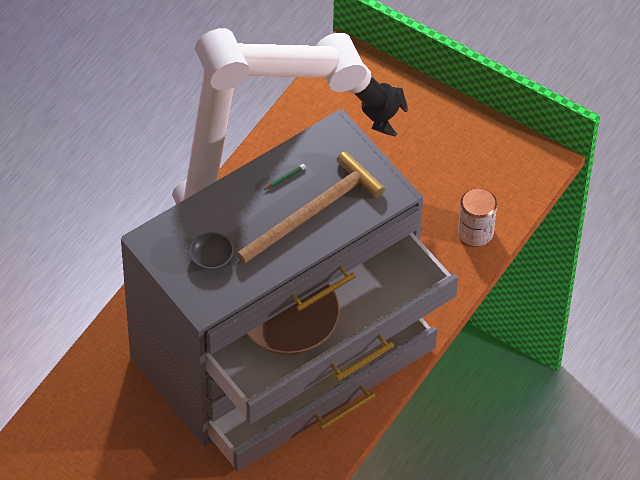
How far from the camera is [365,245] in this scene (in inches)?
210.29

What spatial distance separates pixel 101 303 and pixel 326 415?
1.300 m

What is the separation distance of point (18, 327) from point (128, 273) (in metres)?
1.367

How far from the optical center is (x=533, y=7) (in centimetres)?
726.4

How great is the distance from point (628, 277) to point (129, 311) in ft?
5.599

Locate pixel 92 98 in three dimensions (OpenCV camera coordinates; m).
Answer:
(-0.568, -0.353, 7.081)

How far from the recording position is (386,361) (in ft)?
18.261

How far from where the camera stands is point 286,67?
17.805 feet

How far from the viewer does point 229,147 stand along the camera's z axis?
7.001 metres

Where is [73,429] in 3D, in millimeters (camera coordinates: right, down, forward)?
(-484, 372, 5561)

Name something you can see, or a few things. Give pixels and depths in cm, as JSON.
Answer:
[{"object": "bowl", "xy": [211, 250], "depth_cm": 529.5}, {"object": "can", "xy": [477, 217], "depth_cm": 572.9}]

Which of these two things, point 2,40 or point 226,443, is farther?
point 2,40

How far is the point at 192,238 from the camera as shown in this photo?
209.23 inches

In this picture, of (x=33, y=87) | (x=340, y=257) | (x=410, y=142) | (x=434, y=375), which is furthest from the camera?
(x=33, y=87)

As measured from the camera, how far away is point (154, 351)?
5.497 m

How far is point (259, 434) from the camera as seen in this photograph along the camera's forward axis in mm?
5482

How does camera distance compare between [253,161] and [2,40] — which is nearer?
[253,161]

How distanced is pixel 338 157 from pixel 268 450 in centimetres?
59.4
